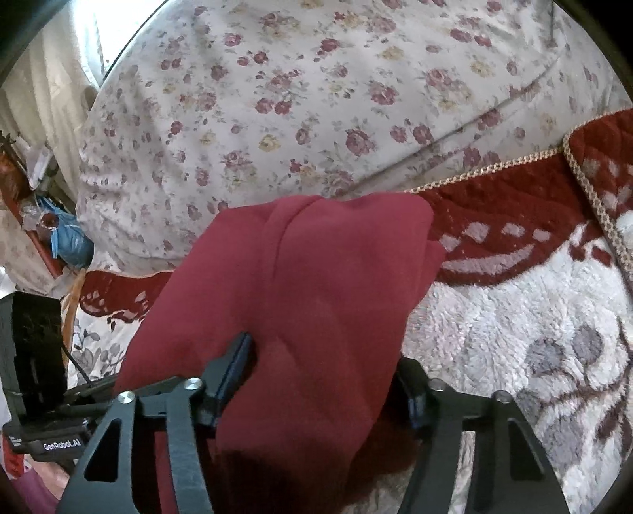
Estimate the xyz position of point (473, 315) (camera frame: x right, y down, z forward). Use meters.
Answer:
(0.092, 0.025, 0.116)

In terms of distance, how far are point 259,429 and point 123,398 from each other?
0.055 meters

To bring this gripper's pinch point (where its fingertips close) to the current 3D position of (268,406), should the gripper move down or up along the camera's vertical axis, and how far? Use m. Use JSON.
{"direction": "down", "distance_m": 0.019}

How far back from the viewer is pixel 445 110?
171 millimetres

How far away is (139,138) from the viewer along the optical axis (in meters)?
0.331

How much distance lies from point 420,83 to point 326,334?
0.248 metres

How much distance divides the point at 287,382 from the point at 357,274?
0.059 meters

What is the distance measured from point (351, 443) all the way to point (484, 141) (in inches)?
10.63

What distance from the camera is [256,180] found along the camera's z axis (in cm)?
27.7

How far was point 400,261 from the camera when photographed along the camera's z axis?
11.7 centimetres

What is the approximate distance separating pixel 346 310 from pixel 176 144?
0.369 m

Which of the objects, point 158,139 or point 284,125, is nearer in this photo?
point 284,125

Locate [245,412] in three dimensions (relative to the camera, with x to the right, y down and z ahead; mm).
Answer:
(-28, 58, 86)

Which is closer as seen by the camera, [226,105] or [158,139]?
[226,105]

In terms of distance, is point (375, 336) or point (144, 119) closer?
point (375, 336)

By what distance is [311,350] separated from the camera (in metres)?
0.101

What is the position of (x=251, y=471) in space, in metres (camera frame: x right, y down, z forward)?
(-0.024, 0.079, 0.070)

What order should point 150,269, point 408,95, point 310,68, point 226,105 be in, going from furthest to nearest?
1. point 150,269
2. point 226,105
3. point 310,68
4. point 408,95

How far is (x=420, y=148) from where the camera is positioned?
0.198 m

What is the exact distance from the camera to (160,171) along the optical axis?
336 mm

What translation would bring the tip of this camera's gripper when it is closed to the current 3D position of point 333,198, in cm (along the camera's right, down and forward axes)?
(2.2, -11.7, 12.8)

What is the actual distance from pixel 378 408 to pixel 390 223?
9.6 centimetres

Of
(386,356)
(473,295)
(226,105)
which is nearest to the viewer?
(386,356)

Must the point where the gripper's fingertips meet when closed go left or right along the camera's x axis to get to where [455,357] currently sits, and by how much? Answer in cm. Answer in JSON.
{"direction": "right", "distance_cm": 7.3}

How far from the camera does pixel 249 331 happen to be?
4.71 inches

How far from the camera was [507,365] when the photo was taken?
86 millimetres

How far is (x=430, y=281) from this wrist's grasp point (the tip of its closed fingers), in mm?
79
